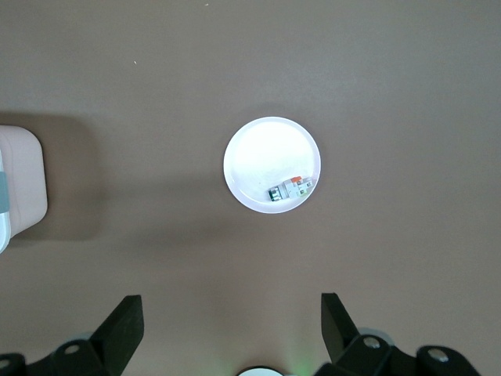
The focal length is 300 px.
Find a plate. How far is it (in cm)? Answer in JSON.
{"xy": [272, 150], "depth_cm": 58.4}
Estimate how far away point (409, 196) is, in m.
0.60
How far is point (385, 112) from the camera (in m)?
0.57
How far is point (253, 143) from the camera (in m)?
0.58
